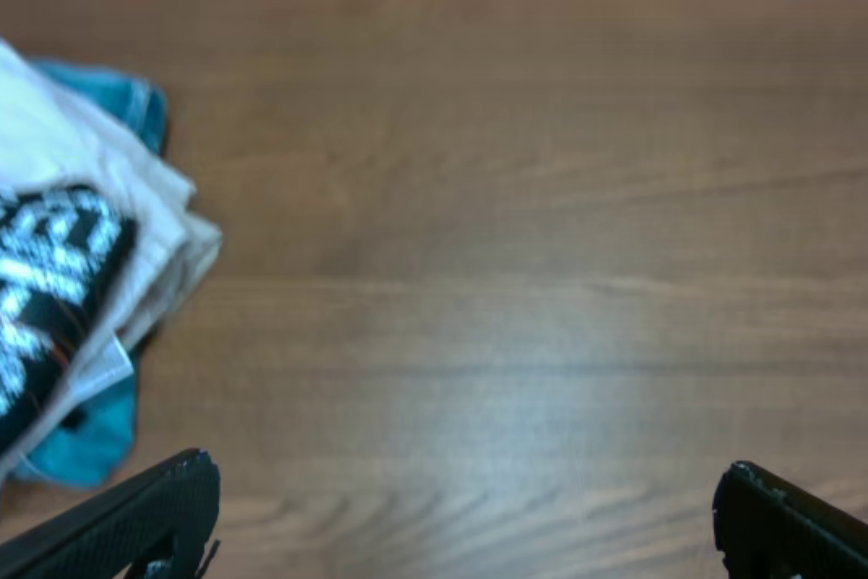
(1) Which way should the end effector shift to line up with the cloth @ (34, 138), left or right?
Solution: Left
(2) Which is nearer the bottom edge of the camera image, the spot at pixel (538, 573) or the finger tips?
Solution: The spot at pixel (538, 573)
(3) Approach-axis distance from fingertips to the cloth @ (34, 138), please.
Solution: 28.0 cm
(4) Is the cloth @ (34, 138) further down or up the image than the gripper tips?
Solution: Up
